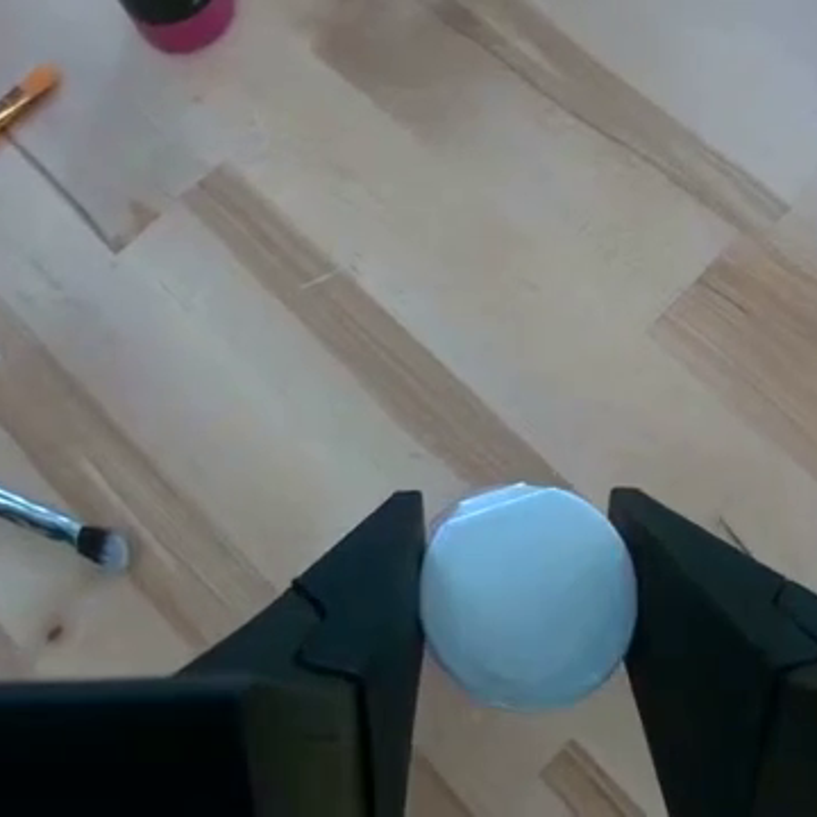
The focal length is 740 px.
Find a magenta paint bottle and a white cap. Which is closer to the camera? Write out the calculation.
Magenta paint bottle: at (171, 32), depth ≈ 21.7 cm
White cap: at (527, 579), depth ≈ 8.9 cm
Depths: 8.9 < 21.7
Answer: white cap
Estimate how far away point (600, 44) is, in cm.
20.5
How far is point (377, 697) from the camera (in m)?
0.066
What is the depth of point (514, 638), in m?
0.087
